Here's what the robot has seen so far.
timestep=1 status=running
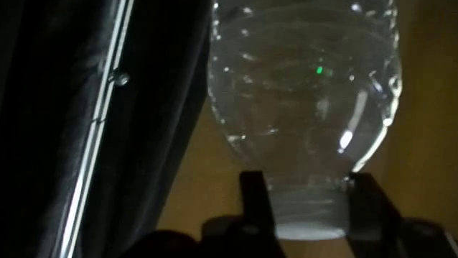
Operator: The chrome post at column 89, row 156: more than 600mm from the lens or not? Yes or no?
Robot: no
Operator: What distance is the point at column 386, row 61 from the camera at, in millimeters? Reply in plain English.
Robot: It's 162mm away.
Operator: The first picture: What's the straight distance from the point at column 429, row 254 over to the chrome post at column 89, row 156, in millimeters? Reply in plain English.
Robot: approx 248mm
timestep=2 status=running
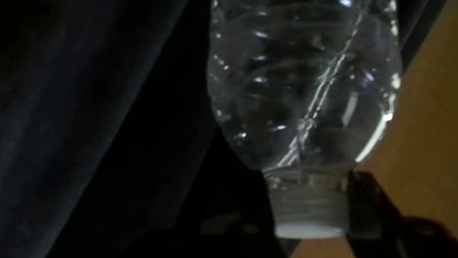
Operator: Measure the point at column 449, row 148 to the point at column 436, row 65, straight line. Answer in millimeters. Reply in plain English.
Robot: Close to 145mm.
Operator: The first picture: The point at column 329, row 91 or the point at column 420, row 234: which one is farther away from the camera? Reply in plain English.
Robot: The point at column 329, row 91.
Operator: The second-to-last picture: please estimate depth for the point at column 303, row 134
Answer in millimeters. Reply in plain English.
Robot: Its depth is about 157mm.
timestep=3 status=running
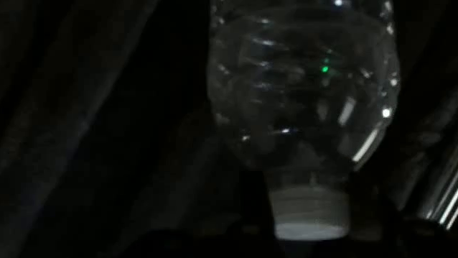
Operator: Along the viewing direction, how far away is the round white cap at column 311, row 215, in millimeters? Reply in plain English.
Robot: Close to 150mm.
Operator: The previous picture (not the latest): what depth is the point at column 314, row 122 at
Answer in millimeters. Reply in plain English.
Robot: 153mm.
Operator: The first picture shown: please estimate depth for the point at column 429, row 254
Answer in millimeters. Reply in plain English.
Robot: Its depth is about 118mm.
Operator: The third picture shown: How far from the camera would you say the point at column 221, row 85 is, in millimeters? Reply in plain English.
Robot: About 156mm from the camera.
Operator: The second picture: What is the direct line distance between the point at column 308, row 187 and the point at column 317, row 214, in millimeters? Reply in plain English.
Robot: The distance is about 8mm.
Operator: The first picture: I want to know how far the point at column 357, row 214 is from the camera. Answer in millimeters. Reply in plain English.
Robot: About 154mm from the camera.
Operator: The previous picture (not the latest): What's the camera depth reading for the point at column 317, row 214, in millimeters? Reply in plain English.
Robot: 152mm, roughly.
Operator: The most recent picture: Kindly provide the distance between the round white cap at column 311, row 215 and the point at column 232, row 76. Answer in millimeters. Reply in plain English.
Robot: ~46mm
